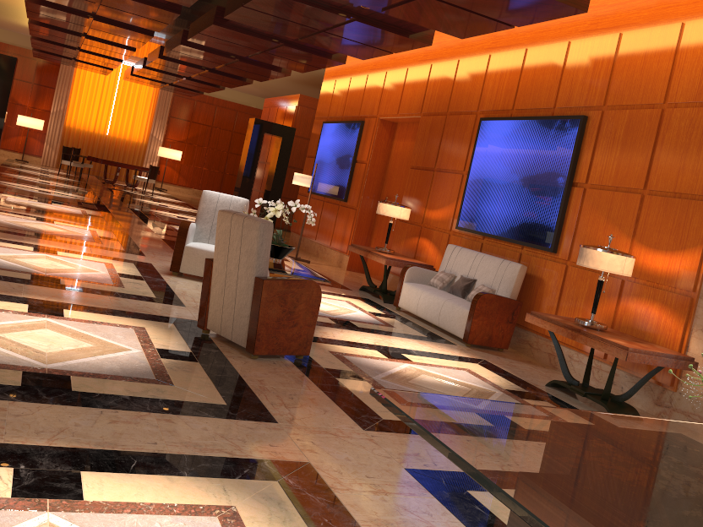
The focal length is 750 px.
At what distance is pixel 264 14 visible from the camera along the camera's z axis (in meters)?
9.44

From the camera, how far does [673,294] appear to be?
6314 mm

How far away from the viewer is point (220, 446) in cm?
349

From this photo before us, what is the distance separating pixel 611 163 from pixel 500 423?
5.79 metres

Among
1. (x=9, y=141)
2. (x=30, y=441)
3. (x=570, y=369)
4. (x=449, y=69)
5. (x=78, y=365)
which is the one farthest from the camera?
(x=9, y=141)

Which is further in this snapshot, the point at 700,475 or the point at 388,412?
the point at 388,412

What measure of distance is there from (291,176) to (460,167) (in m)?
9.86

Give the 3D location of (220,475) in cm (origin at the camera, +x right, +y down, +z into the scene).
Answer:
(-54, 88, 317)

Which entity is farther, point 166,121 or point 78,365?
point 166,121

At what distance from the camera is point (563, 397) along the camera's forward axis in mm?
6274

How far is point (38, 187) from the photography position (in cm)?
1576

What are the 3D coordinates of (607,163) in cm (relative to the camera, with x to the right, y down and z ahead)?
(251, -98, 726)

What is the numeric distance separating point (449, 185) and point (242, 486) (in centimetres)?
734

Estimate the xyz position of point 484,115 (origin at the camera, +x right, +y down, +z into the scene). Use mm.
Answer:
(1698, -1892, 9453)

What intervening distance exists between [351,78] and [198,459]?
11.5 m

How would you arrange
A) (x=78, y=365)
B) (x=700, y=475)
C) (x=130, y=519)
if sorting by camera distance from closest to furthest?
1. (x=700, y=475)
2. (x=130, y=519)
3. (x=78, y=365)

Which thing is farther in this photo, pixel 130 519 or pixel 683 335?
pixel 683 335

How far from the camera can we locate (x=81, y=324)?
16.9ft

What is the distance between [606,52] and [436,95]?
11.4 feet

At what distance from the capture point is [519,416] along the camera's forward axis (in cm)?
214

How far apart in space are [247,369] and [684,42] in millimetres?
4824

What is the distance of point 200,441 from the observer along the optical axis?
3.50m

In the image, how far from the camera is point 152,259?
8957mm
